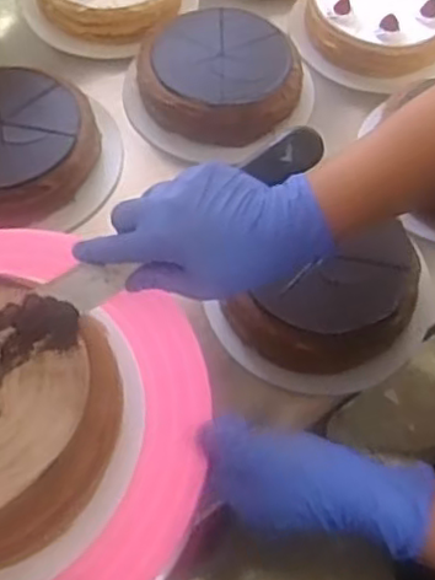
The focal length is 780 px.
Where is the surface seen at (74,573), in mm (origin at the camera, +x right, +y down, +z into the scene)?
(-81, 157, 499)

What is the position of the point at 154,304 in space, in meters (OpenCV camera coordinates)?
(-0.044, 0.007, 0.572)

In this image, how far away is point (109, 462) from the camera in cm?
51.1

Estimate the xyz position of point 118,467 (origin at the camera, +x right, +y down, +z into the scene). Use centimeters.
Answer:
(-6.0, 10.5, 52.0)

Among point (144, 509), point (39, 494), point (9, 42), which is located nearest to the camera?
point (39, 494)

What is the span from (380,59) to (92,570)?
0.591 meters

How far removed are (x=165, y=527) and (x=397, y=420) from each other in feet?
3.365

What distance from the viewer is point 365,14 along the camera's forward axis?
843 millimetres

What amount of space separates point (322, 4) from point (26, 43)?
14.45 inches

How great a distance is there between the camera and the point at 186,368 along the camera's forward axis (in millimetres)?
558

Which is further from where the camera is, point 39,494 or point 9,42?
point 9,42

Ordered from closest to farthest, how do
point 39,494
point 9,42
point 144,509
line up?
1. point 39,494
2. point 144,509
3. point 9,42

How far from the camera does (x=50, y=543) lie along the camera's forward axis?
50.3cm

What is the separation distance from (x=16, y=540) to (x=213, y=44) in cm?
53.4

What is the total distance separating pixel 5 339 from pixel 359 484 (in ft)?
0.737

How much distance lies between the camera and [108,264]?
52.1 cm

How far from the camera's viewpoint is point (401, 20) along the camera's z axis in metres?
0.836

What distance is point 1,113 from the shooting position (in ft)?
2.509

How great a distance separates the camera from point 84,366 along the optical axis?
50.2cm

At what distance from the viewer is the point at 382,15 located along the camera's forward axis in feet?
2.759

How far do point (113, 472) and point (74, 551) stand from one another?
0.153ft
